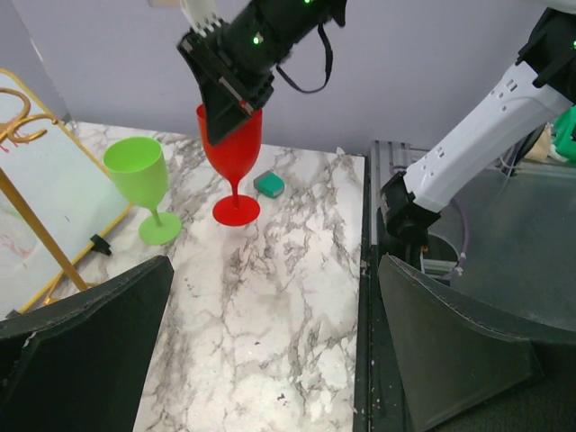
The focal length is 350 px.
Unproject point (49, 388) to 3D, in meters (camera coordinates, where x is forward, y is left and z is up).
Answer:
(0.074, 0.051, -0.035)

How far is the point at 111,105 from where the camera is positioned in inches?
33.19

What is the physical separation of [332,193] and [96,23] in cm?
58.6

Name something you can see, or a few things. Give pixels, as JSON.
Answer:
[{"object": "red glass", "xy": [232, 148]}]

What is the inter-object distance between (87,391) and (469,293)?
585 mm

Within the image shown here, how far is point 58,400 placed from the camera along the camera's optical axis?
0.251ft

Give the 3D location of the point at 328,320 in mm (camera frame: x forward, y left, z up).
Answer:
(524, -56, -149)

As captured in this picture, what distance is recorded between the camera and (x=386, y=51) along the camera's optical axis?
0.67m

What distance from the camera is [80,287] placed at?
43.0 cm

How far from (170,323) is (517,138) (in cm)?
51.3

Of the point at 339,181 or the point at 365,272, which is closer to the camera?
the point at 365,272

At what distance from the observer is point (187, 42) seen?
330mm

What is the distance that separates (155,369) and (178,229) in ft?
0.79

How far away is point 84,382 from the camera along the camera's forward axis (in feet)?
0.28

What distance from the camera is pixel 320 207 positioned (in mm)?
677

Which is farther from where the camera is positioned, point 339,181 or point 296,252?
point 339,181

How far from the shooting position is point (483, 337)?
0.231 feet

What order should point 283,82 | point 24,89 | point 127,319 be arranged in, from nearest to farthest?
point 127,319 → point 24,89 → point 283,82
